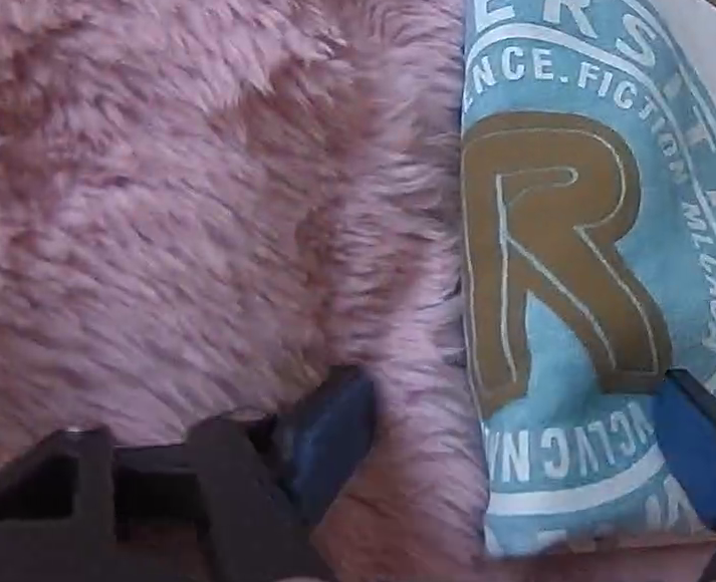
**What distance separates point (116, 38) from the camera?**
roughly 0.139 m

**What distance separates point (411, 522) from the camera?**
roughly 0.145 m

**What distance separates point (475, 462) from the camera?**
roughly 0.156 m

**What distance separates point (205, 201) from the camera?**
roughly 0.141 m

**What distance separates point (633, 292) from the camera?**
roughly 0.157 m

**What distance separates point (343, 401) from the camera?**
roughly 0.124 m

